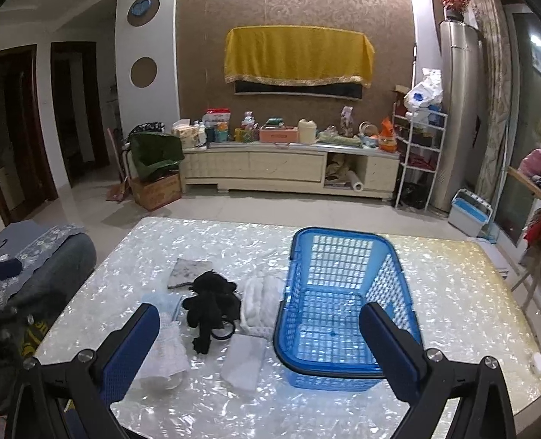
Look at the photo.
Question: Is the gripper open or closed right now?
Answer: The gripper is open, with its two fingers spread wide apart.

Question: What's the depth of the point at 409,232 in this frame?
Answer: 1436 mm.

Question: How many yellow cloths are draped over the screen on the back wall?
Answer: Just one

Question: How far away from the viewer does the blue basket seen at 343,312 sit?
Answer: 407 mm.

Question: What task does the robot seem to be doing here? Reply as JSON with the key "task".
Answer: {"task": "sorting cloth items on a table, likely into a basket"}

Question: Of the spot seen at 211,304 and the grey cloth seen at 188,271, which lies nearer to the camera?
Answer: The spot seen at 211,304.

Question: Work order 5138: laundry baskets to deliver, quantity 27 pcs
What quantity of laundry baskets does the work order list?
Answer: 27 pcs

